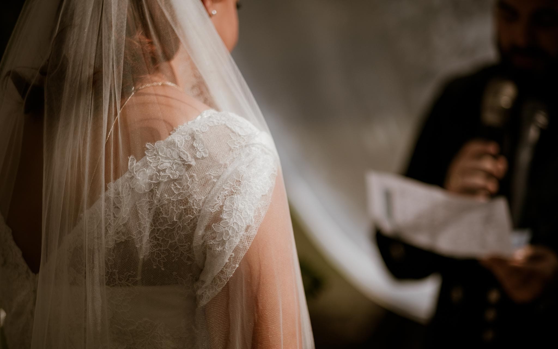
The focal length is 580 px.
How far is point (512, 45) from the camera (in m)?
1.16
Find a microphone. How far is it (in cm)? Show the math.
Position in the image: (496, 108)
Edges: (490, 140), (503, 78)
Apparent size = √((503 - 490)² + (140 - 78)²) = 63 px
Real size ≈ 10.6 cm
Distance = focal length × real size / apparent size = 580 × 10.6 / 63 = 97.6 cm
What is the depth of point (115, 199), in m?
0.59
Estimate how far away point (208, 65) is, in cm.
62.8
